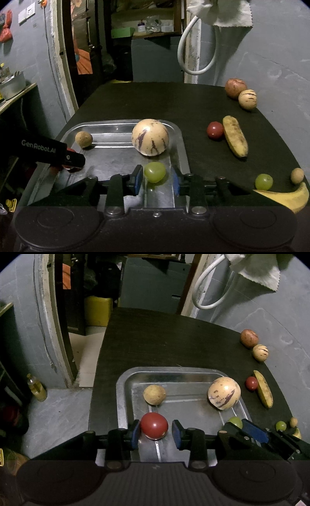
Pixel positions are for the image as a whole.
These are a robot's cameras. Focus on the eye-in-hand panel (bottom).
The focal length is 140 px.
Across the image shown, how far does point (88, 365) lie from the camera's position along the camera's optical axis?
113.1 cm

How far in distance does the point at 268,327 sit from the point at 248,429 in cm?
39.5

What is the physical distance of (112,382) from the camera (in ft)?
0.669

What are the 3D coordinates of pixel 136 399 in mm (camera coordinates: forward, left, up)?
(196, 28, -16)

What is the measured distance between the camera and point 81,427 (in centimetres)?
83.6

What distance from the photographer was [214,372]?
0.244 metres

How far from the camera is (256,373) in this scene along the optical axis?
269 mm

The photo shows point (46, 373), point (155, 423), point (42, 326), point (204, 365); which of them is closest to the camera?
point (155, 423)

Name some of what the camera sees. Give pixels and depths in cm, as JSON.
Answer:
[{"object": "metal tray", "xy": [120, 389], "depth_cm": 18.4}, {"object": "red tomato", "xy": [153, 425], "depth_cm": 14.9}]

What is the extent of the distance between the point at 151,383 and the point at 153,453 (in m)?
0.103

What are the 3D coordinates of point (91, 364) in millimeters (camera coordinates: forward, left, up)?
(1139, 564, 196)

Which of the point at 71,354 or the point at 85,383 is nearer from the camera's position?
the point at 71,354

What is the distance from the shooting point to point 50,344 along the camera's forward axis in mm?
640

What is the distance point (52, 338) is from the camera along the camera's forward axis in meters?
0.619

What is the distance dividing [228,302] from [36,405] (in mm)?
1398

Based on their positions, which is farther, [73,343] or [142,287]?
[73,343]

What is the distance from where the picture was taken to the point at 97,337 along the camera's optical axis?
1.360 meters

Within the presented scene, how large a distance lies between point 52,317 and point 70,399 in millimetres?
612
